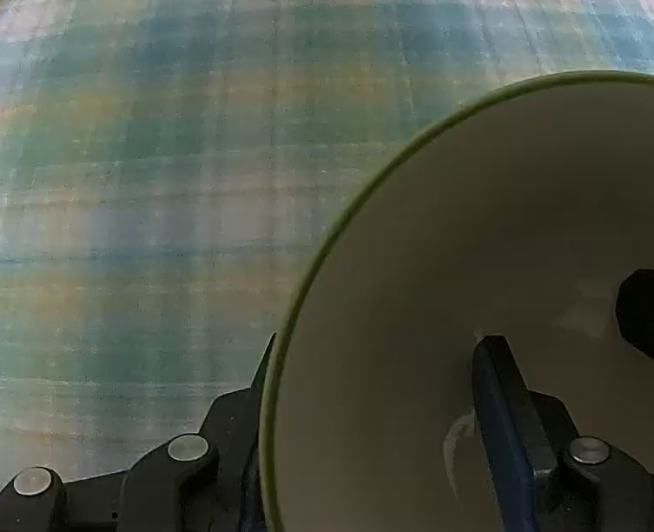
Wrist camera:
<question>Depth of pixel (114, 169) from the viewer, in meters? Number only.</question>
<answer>0.291</answer>
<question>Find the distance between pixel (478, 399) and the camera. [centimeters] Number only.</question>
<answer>11.1</answer>
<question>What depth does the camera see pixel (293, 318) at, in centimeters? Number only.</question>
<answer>8.0</answer>
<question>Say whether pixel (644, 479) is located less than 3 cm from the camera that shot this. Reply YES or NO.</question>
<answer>NO</answer>
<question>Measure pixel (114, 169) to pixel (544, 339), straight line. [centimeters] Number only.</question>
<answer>25.4</answer>
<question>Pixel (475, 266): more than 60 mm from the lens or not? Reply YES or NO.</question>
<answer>YES</answer>
